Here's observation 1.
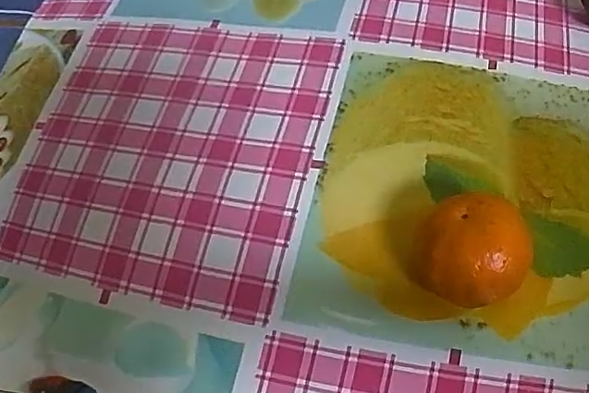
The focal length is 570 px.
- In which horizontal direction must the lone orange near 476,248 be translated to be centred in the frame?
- Left
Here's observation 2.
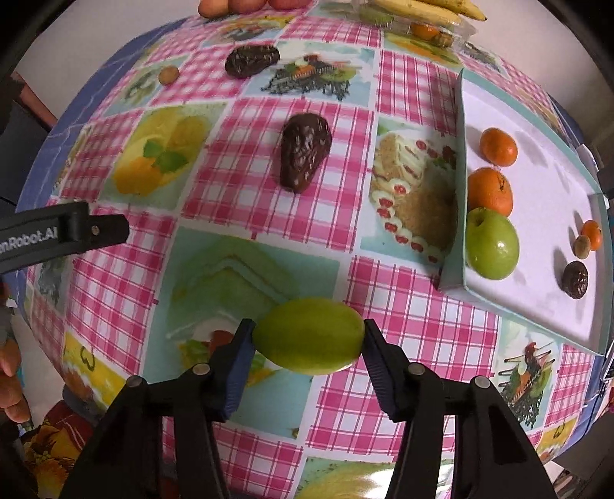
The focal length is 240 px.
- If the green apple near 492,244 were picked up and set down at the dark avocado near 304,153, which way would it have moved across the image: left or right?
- Left
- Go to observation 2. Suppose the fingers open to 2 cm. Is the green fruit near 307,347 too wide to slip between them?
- Yep
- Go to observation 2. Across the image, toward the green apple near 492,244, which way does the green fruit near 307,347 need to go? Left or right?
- Right
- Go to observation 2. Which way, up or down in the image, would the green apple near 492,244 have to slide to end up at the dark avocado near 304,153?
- Up
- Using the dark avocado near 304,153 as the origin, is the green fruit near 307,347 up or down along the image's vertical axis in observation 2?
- Down
